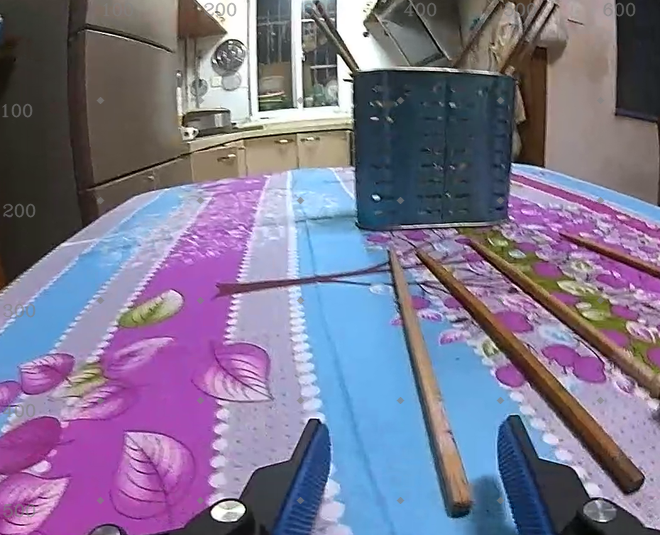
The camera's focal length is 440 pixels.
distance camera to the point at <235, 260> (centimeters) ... 33.5
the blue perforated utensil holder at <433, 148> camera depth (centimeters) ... 35.2
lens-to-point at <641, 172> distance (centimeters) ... 156.9
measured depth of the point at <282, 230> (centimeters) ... 40.4
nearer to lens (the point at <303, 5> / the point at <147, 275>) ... point at <147, 275>
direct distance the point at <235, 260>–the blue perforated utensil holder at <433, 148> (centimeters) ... 18.5
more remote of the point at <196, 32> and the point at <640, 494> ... point at <196, 32>
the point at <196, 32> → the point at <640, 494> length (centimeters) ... 367.7
